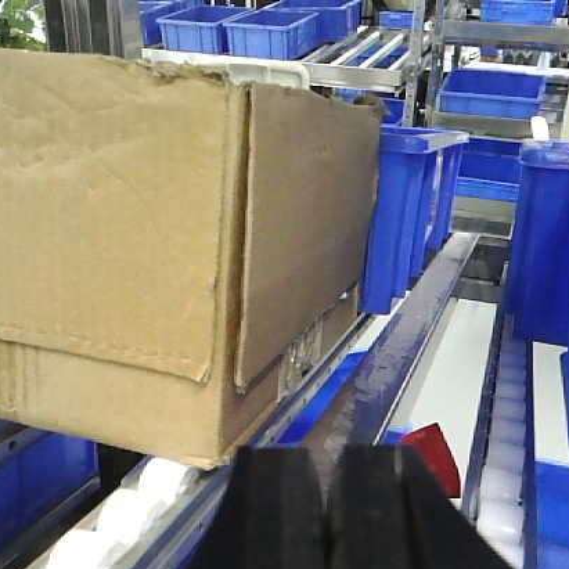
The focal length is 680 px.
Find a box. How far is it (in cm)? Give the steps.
Position in the image: (87, 236)
Endpoints: (92, 438), (135, 61)
Apparent size = √((135 - 92)² + (438 - 61)²) = 379 px
Actual size ≈ 19.7 cm
Distance = focal length · actual size / apparent size = 680 · 19.7 / 379 = 35.3 cm
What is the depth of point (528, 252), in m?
0.62
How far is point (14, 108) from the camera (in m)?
0.32
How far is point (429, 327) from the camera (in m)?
0.57
